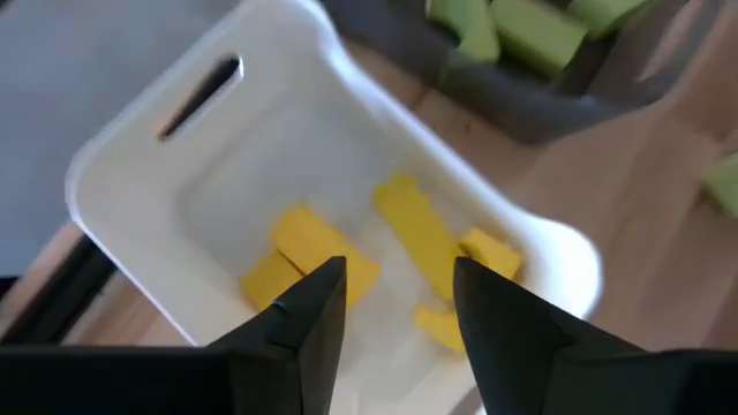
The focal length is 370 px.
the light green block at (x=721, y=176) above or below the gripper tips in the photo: above
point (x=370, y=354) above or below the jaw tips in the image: below
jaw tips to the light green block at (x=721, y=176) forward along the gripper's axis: 138 mm
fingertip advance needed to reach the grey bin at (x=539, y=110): 104 mm
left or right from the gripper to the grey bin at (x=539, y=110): right
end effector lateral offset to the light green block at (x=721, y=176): 217 mm right
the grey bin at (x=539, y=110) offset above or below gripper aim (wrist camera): 39 mm up
